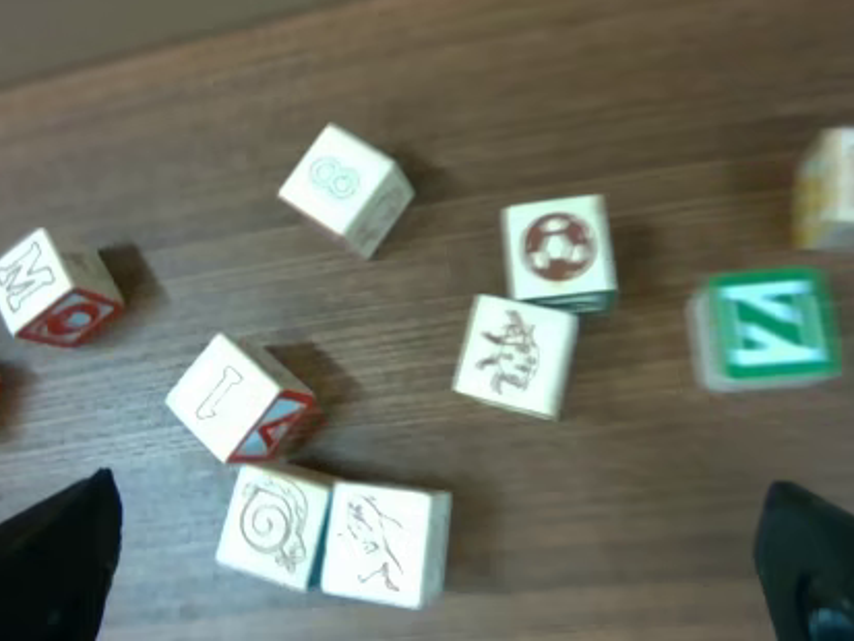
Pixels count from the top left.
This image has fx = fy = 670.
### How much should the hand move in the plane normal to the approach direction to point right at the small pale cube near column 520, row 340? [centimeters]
In gripper coordinates, pointing the fingers straight at the small pale cube near column 520, row 340 calls for a shift of 2.4 cm to the right and 3.2 cm down.

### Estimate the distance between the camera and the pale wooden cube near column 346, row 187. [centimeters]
The camera is 22.7 cm from the pale wooden cube near column 346, row 187.

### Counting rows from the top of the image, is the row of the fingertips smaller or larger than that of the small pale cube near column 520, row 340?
The row number is larger for the fingertips.

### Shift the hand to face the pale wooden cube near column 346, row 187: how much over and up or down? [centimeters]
Shift 3.2 cm to the left and 0.1 cm up.

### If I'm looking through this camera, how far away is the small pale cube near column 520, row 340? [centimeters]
The depth is 20.1 cm.

